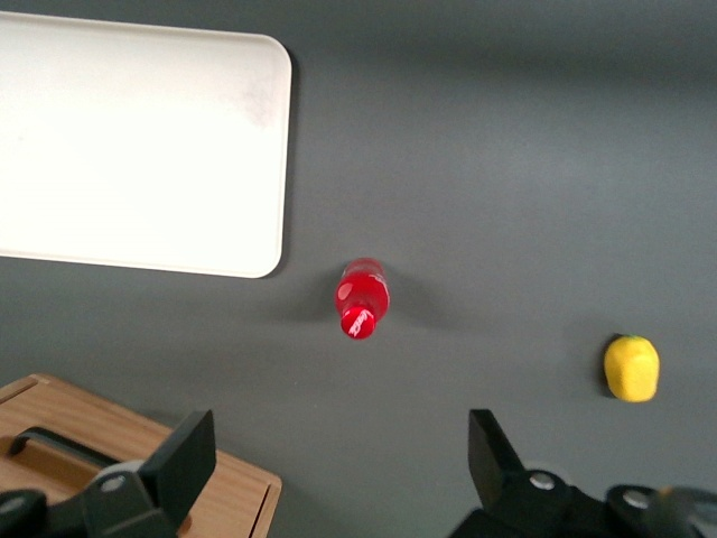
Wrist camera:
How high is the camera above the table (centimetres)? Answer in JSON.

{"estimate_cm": 50.5}

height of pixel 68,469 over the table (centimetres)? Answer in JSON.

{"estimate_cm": 12.8}

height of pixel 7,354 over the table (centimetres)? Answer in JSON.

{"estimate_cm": 0.0}

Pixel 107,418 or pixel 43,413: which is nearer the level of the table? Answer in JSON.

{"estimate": "pixel 107,418"}

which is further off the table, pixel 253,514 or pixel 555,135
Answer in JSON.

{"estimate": "pixel 253,514"}

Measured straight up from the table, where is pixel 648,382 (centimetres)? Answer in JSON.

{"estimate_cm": 4.0}

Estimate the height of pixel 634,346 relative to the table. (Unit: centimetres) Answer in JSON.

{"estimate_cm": 3.3}

